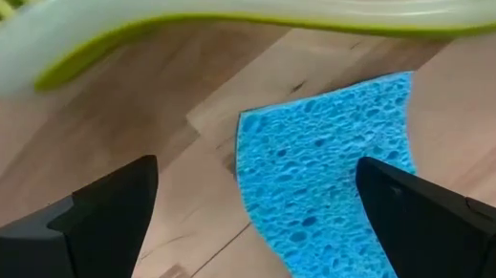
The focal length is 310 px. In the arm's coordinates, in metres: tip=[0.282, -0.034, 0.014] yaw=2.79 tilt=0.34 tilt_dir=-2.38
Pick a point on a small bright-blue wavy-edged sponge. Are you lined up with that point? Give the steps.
Small bright-blue wavy-edged sponge: at (329, 174)
Where the gripper would land: (264, 173)
Offset right in the image ≈ 0.021 m
Offset up in the image ≈ 0.000 m
Image right, in the arm's axes = (cos(yaw), sin(yaw)) = (cos(2.79), sin(2.79)) = (-0.939, 0.344)
Image up, in the arm's axes = (-sin(yaw), cos(yaw)) = (-0.344, -0.939)
Move = offset right × image right + offset up × image up = 0.021 × (-0.939, 0.344) + 0.000 × (-0.344, -0.939) = (-0.020, 0.007) m
New position = tip + move = (0.282, -0.034) + (-0.020, 0.007) = (0.262, -0.027) m
Length of the move = √((-0.020)² + 0.007²) = 0.021 m
Lined up (within 0.02 m)? 0.021 ≥ 0.02, so no
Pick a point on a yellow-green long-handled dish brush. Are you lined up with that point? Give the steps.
Yellow-green long-handled dish brush: at (213, 10)
Where the gripper would land: (264, 173)
Offset right in the image ≈ -0.018 m
Offset up in the image ≈ 0.053 m
Image right, in the arm's axes = (cos(yaw), sin(yaw)) = (cos(2.79), sin(2.79)) = (-0.939, 0.344)
Image up, in the arm's axes = (-sin(yaw), cos(yaw)) = (-0.344, -0.939)
Move = offset right × image right + offset up × image up = -0.018 × (-0.939, 0.344) + 0.053 × (-0.344, -0.939) = (-0.001, -0.056) m
New position = tip + move = (0.282, -0.034) + (-0.001, -0.056) = (0.281, -0.090) m
Length of the move = √((-0.001)² + (-0.056)²) = 0.056 m
Lined up (within 0.02 m)? 0.056 ≥ 0.02, so no
